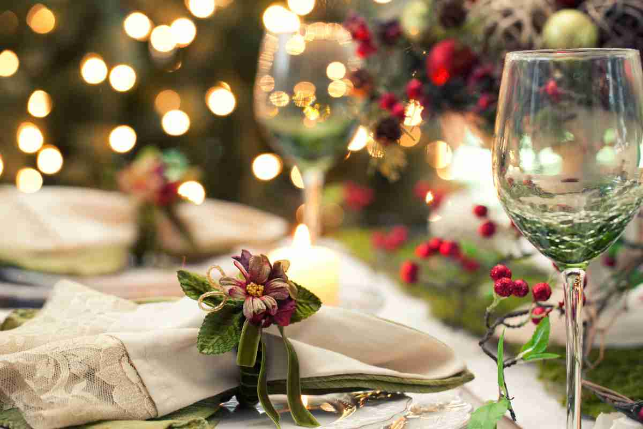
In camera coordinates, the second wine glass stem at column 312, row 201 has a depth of 112.8 centimetres.
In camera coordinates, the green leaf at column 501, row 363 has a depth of 62.2 centimetres.
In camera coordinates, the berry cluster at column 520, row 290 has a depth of 64.1 centimetres.
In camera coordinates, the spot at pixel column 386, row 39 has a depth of 91.5 centimetres.
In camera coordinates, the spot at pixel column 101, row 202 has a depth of 113.7 centimetres.
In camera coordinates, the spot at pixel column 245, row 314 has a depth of 62.7 centimetres.
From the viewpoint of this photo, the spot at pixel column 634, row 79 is 58.9 centimetres away.
